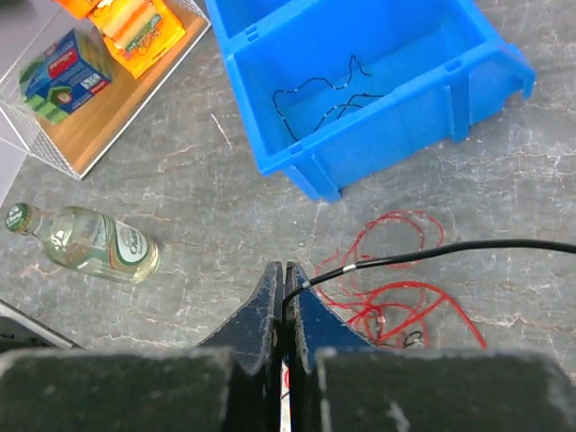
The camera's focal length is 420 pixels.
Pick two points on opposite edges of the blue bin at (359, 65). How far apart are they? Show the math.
Real size ≈ 23.9 cm
Edge pixels: (235, 93), (483, 16)
Size in the image = sqrt((483 - 235)^2 + (93 - 16)^2) = 260 px
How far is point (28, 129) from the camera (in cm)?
66.6
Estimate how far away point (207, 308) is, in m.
0.46
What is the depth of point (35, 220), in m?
0.37
